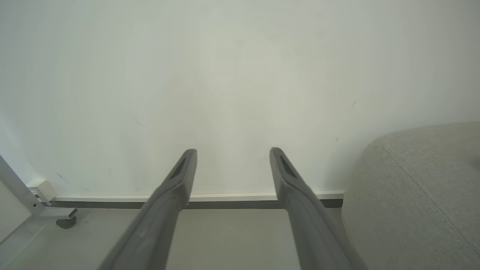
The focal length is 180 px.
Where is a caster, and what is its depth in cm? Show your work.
Location: (64, 223)
Endpoints: (57, 225), (75, 221)
Size in pixels = √((75 − 57)² + (225 − 221)²) = 18 px
Physical size ≈ 6.6 cm
Distance = focal length × physical size / size in pixels = 180 × 6.6 / 18 = 66.0 cm
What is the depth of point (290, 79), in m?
0.402
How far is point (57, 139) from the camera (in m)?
0.589
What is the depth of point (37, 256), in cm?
58.8
